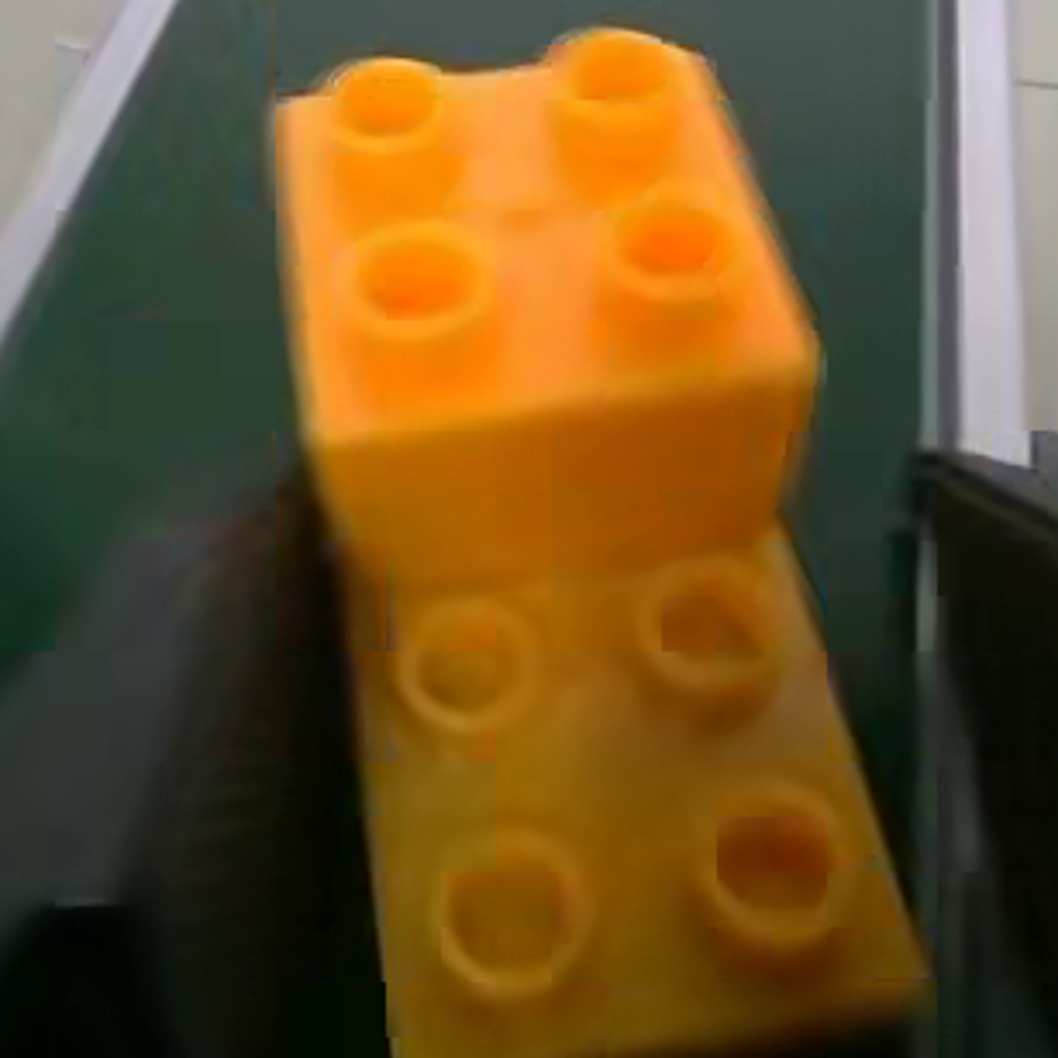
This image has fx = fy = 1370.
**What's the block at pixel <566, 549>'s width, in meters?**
0.032 m.

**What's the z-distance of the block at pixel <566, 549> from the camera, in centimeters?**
9.3 cm.

